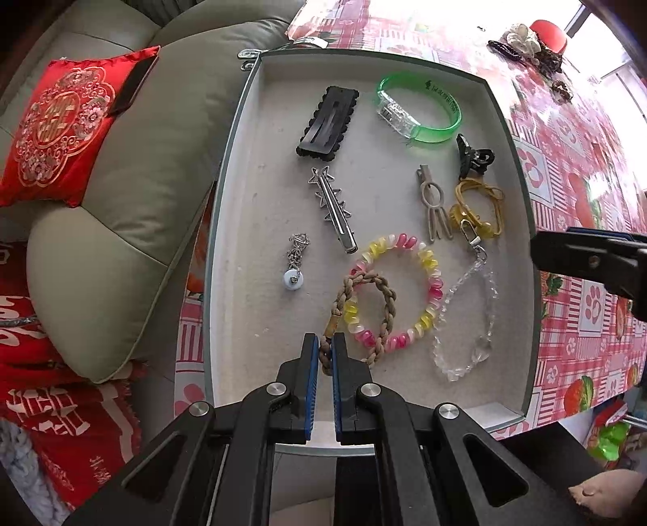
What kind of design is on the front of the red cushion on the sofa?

An ornate round floral design

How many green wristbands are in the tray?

There is one green wristband in the tray.

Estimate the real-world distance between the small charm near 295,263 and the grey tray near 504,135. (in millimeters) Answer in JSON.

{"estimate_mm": 200}

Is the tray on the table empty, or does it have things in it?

It has several small accessories in it.

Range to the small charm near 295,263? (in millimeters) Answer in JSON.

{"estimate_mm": 156}

